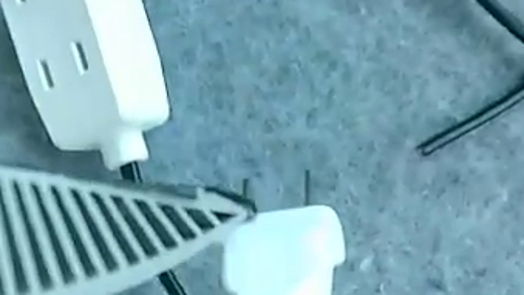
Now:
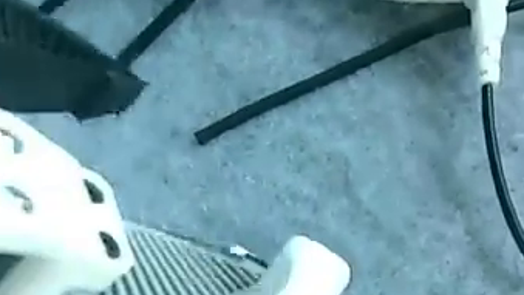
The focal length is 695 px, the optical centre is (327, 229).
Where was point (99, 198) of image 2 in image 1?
moved
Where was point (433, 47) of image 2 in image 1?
out of view
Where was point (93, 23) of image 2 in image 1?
out of view
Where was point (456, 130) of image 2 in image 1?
out of view
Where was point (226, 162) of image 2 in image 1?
out of view
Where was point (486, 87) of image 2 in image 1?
out of view
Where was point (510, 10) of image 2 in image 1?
out of view
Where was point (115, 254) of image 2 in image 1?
moved
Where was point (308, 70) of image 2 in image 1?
out of view
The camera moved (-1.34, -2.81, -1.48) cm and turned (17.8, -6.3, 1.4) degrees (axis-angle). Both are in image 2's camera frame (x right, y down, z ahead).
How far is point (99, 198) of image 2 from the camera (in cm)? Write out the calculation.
Same point in image 1: it moved, so can't triangulate
Depth: about 11.1 cm
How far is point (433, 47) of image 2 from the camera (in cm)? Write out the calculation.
Same point in image 1: out of view, so can't triangulate
Depth: about 24.4 cm
